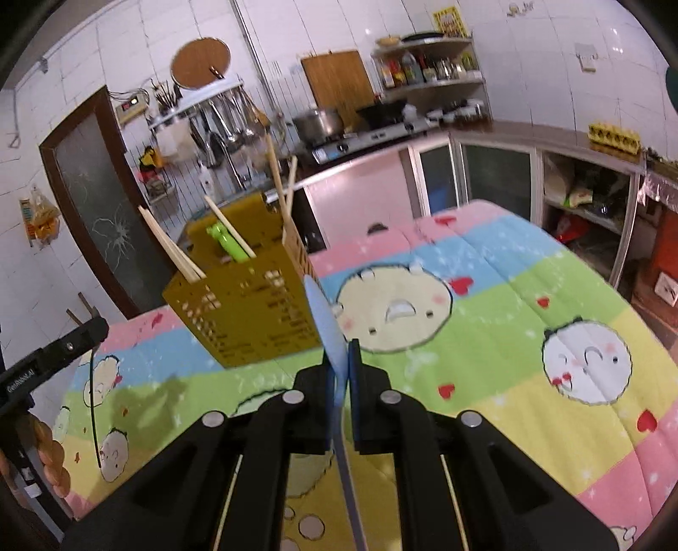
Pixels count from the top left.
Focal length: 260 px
**Question:** Camera distance of the surface at (335, 335)? Use millimeters. No need to be exact. Tell me briefly.
**Answer:** Somewhere near 107 mm.

**Question:** depth from camera for the surface at (330, 112)
Use millimeters. No need to be exact. Tell me briefly.
**Answer:** About 1101 mm.

**Question:** So how far away from us is the surface at (376, 442) in this picture? Use millimeters. No need to be exact. Tell me briefly.
**Answer:** It's roughly 63 mm from the lens.

**Question:** the surface at (398, 361) further from lens than the surface at (184, 107)
**Answer:** no

